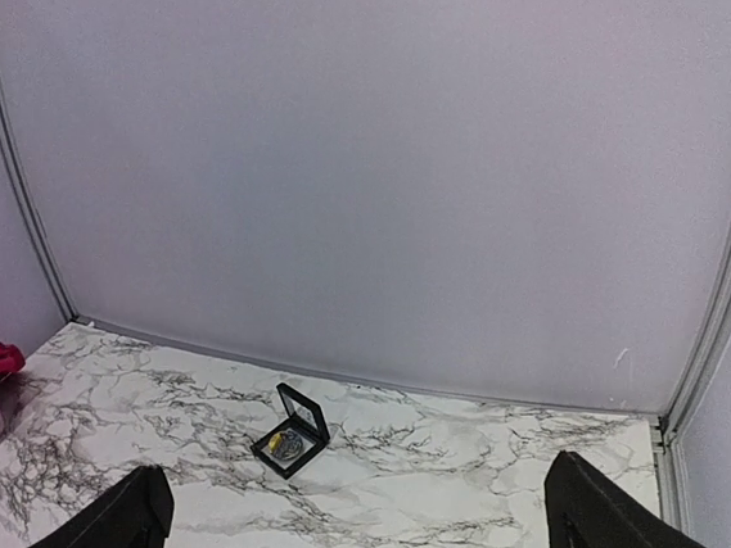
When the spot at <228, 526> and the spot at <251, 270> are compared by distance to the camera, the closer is the spot at <228, 526>.
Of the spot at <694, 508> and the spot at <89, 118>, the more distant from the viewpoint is the spot at <89, 118>.
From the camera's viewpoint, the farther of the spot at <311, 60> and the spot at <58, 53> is the spot at <58, 53>.
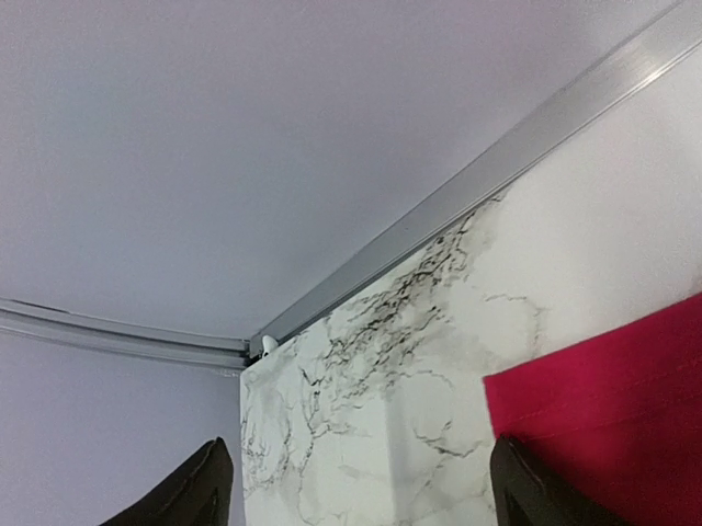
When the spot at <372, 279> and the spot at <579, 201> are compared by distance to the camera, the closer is the spot at <579, 201>.
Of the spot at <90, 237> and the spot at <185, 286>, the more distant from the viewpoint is the spot at <185, 286>.
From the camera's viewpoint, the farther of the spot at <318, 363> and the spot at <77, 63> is the spot at <318, 363>.
